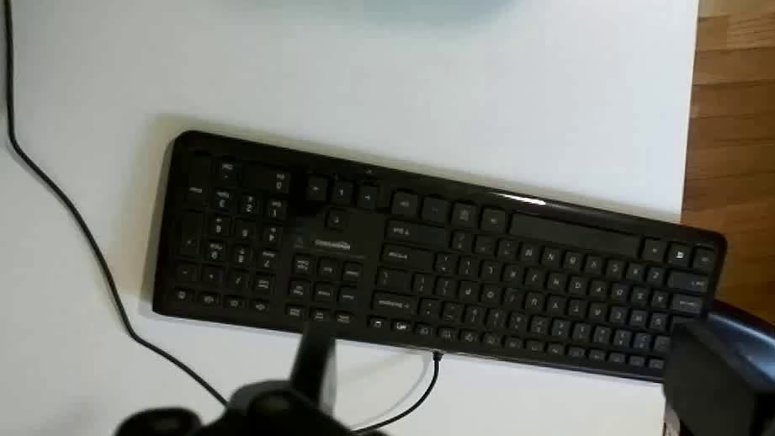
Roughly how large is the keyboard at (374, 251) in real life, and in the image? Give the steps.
True size ≈ 44.9 cm
Edge pixels: (162, 220), (711, 302)
Size in pixels = √((711 - 162)² + (302 - 220)²) = 555 px
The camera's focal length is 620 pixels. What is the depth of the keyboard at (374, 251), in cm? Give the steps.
Depth = focal length · true size / size in pixels = 620 · 44.9 / 555 = 50.2 cm
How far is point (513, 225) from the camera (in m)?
0.483
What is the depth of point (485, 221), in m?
0.480
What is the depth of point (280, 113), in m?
0.450
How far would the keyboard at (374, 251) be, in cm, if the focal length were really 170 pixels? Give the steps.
Depth = focal length · true size / size in pixels = 170 · 44.9 / 555 = 13.8 cm
